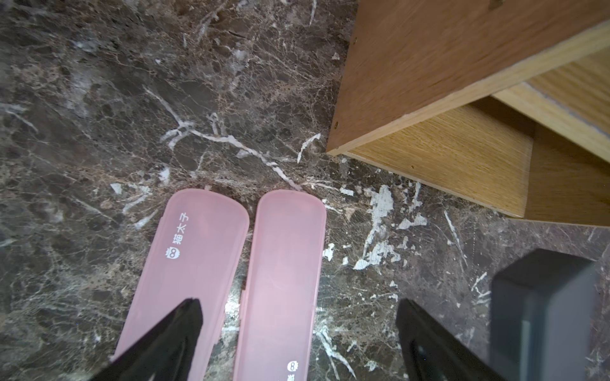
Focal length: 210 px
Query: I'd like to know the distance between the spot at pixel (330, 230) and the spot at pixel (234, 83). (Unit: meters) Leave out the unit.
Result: 0.182
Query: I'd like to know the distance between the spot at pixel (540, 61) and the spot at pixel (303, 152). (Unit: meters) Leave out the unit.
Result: 0.184
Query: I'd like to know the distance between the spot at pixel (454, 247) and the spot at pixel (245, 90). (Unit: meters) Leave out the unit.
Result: 0.331
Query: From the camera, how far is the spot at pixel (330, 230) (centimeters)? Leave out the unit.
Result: 24.7
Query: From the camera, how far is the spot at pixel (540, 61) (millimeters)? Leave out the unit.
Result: 75
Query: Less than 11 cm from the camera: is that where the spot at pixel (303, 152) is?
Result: No.
